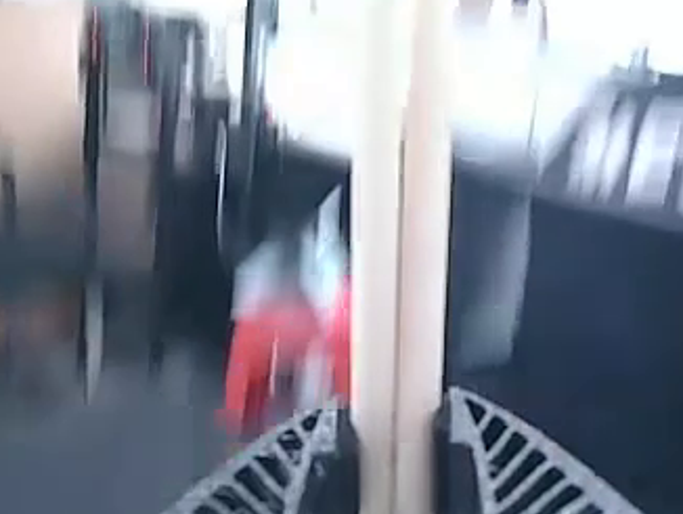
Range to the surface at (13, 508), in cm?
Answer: 59.5 cm
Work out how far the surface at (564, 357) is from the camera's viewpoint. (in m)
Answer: 0.816 m
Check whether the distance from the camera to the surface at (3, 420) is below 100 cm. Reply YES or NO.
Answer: YES
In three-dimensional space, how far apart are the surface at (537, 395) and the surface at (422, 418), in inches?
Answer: 29.1 in
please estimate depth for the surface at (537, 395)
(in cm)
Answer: 83.8 cm
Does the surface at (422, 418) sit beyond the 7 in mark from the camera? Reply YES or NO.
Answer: NO
